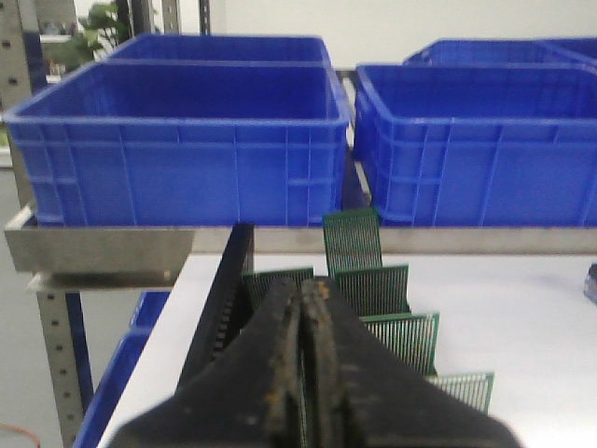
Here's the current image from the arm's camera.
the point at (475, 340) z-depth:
452 millimetres
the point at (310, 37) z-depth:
1114 millimetres
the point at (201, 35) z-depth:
1117 millimetres
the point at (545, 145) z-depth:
579 millimetres
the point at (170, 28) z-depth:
1596 millimetres
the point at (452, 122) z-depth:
558 millimetres
